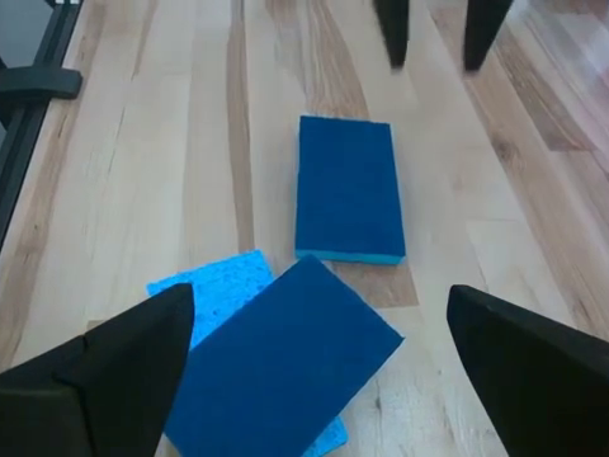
- Depth of the light blue sponge seen at 209,291 from the viewer?
- approximately 21.7 cm
- From where this photo was taken, how far away is the surface at 209,100?
- approximately 31.1 cm
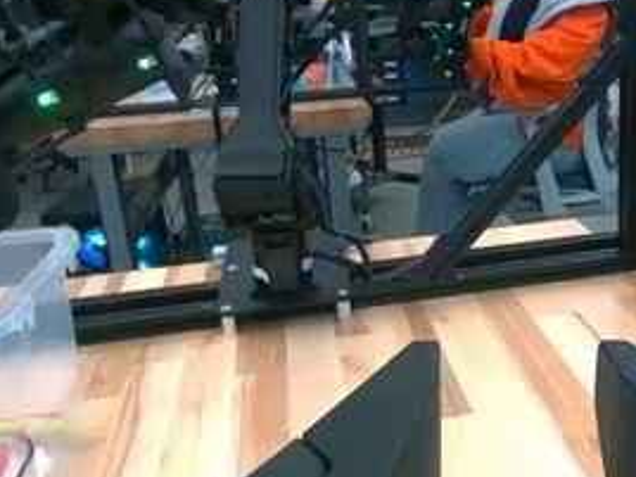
- Depth of the surface at 338,115 from the viewer?
- approximately 195.2 cm
- From where this photo was taken, how far away is the surface at 200,107?
- approximately 199.6 cm
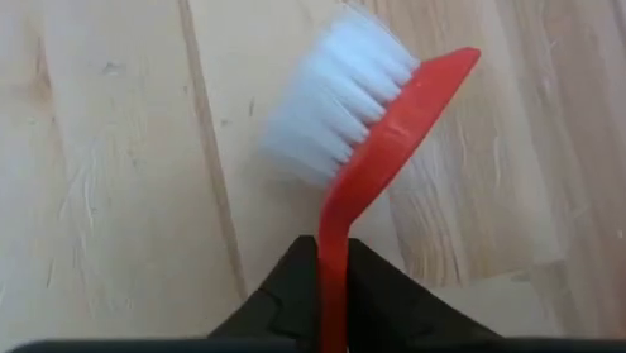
- Depth of the red brush seen at 371,144 from the viewer?
- approximately 9.5 cm
- From where this photo was taken, how far away is the surface at 194,260?
- approximately 11.2 cm
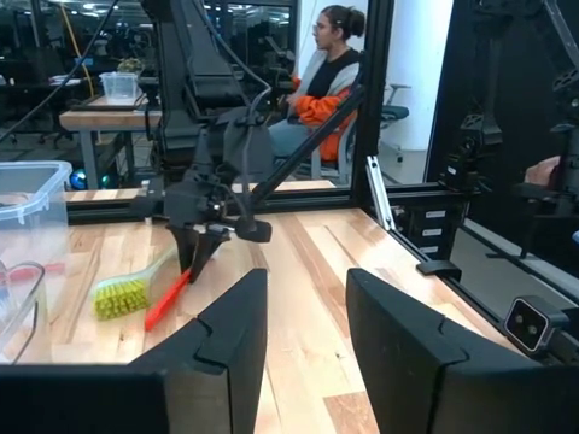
- Depth of the surface at 300,247 from the viewer?
- approximately 62.8 cm
- From where this photo was taken, how far away is the surface at 235,242?
- approximately 63.6 cm
